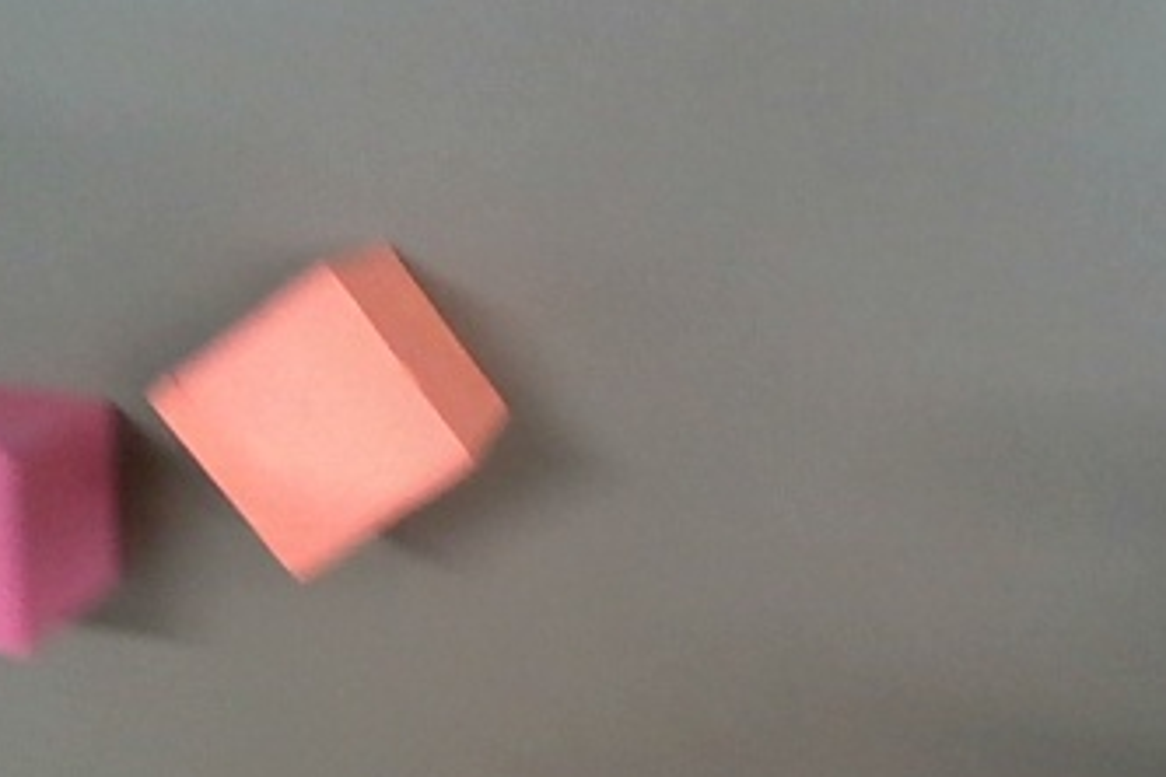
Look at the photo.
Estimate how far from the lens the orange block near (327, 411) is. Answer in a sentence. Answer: It's roughly 346 mm from the lens.
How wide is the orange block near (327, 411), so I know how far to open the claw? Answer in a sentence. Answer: It measures about 76 mm.
